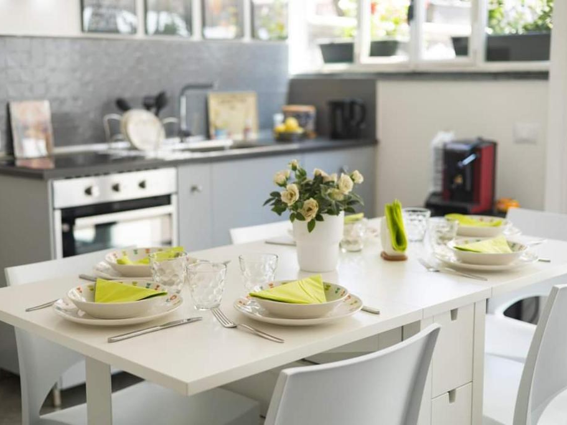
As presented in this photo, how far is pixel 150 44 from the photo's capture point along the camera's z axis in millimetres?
4581

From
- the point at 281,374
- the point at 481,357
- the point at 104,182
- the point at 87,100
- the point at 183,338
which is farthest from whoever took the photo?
the point at 87,100

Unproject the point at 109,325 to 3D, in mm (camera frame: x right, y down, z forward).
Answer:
(-377, 244, 1852)

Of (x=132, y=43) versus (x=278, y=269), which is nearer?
(x=278, y=269)

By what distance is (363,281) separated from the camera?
2302 mm

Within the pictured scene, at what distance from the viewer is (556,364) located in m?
2.13

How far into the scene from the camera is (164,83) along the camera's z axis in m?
4.68

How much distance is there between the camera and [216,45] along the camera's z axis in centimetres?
493

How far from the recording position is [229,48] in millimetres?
5020

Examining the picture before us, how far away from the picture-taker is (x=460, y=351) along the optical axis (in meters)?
2.26

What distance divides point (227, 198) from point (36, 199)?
1.00 metres

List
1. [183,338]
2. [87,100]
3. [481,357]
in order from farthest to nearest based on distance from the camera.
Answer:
[87,100]
[481,357]
[183,338]

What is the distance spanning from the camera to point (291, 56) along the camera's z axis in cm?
545

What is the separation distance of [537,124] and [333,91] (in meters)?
1.40

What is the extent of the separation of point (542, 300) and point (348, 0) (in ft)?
7.27

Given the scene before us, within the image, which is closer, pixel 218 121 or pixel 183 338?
pixel 183 338

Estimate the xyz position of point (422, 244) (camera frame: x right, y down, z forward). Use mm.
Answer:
(453, 104, 2801)

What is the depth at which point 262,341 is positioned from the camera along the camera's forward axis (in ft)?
5.81

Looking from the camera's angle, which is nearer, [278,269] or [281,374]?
[281,374]

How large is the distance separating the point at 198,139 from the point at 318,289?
9.91ft

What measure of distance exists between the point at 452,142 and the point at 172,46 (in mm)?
1607

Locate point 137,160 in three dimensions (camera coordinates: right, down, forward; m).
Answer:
(-0.65, -0.23, 3.82)

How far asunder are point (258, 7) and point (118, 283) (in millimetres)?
3448
